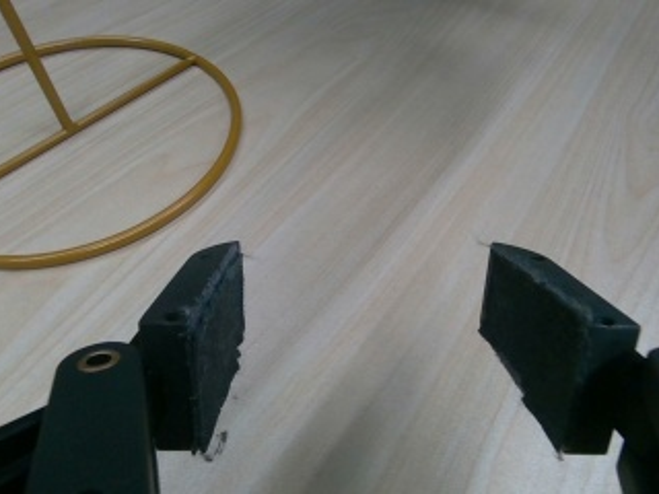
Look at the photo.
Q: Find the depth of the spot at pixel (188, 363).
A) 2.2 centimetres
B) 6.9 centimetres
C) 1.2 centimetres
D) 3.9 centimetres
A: B)
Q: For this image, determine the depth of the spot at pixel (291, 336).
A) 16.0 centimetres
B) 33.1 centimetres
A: A)
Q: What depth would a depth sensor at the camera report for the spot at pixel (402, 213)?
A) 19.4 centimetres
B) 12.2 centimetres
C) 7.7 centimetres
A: A)
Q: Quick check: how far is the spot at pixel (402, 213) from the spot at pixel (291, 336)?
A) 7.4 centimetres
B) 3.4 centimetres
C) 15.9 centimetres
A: A)
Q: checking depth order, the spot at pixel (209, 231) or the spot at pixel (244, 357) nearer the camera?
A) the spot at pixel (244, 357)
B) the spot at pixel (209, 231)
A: A)
